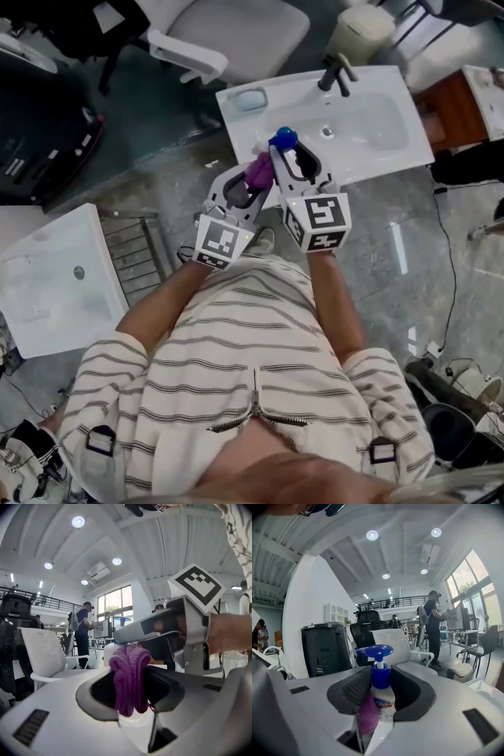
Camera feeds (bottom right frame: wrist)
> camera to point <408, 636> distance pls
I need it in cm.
Maybe 531.3 cm.
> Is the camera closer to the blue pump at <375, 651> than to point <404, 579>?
Yes.
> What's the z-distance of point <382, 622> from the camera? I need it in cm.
Depth: 92.6 cm.
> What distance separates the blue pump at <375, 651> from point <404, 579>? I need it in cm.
Looks like 658.6 cm.
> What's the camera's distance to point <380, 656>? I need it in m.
About 0.084 m from the camera.
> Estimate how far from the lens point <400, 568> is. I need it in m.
Its depth is about 4.283 m.
